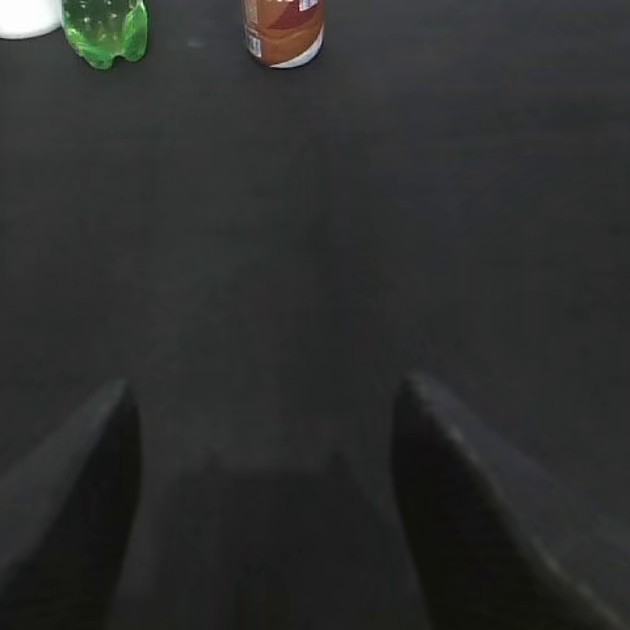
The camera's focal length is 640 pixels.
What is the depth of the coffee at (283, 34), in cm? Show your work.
Actual size ≈ 5.3 cm
Opposite edges: (244, 34), (323, 34)
Apparent size = 323 - 244 = 79 px
Distance from the camera = focal length * actual size / apparent size = 640 * 5.3 / 79 = 42.9 cm
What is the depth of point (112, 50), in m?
0.452
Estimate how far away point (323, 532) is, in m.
0.266
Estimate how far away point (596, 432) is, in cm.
28.0
